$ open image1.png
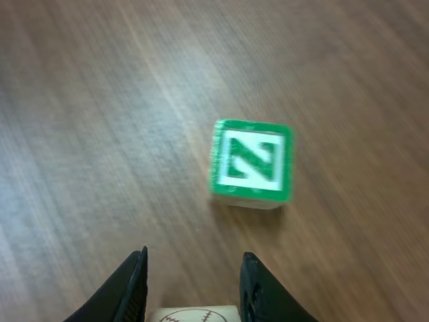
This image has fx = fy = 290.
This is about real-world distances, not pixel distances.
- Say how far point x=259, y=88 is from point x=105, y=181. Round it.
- 9 cm.
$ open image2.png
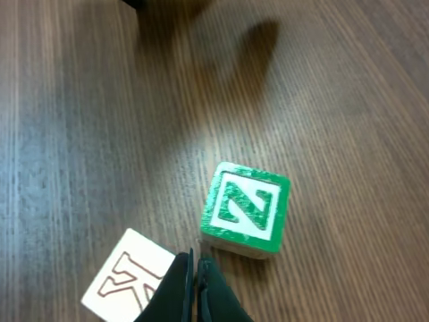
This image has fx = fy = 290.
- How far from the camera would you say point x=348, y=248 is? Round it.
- 14 cm.
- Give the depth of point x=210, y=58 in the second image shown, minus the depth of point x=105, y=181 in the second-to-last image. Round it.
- 4 cm.
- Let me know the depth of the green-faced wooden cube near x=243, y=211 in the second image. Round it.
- 11 cm.
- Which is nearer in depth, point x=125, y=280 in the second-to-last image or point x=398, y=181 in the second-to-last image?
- Point x=125, y=280 in the second-to-last image.
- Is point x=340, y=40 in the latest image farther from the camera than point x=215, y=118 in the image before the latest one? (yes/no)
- Yes.
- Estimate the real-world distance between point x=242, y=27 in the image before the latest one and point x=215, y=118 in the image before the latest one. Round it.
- 6 cm.
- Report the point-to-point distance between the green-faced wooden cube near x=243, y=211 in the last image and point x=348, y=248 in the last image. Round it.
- 6 cm.
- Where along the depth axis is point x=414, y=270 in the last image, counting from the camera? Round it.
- 13 cm.
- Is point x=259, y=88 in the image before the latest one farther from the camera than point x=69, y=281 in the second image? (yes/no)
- Yes.
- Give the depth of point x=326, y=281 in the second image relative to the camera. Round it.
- 13 cm.
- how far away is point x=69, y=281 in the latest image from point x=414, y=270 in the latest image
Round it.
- 15 cm.
